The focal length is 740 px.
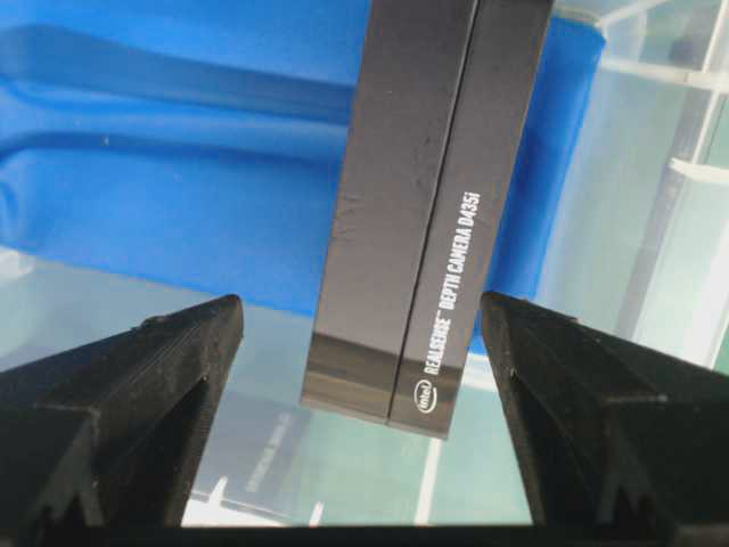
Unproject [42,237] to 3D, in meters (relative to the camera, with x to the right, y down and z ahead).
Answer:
(-0.151, -0.021, 0.353)

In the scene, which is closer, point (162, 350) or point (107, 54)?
point (162, 350)

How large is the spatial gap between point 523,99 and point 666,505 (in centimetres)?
15.9

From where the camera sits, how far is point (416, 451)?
0.385 metres

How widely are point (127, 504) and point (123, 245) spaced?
0.246 m

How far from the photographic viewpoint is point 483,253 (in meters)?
0.230

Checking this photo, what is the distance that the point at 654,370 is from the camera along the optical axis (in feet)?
0.334

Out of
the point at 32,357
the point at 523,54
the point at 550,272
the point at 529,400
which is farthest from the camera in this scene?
the point at 32,357

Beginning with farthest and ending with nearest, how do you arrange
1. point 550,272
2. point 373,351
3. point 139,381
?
point 550,272, point 373,351, point 139,381

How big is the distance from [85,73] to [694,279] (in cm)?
26.7

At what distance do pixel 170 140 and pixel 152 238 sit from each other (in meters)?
0.047

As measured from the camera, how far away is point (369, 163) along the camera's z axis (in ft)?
0.757

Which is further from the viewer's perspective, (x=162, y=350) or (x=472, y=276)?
(x=472, y=276)

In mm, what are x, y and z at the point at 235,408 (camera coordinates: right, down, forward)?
(-66, 67, 393)

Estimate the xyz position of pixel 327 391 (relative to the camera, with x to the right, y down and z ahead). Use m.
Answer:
(-0.011, 0.037, 0.251)

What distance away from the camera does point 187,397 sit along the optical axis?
136 mm

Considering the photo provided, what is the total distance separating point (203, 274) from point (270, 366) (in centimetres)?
6.7

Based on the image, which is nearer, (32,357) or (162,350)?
(162,350)

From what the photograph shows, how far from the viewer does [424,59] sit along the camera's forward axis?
220 millimetres

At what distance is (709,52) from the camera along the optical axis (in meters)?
0.176

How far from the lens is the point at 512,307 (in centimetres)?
14.0

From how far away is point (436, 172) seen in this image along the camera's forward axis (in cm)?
22.7

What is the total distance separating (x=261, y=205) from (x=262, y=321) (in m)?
0.073
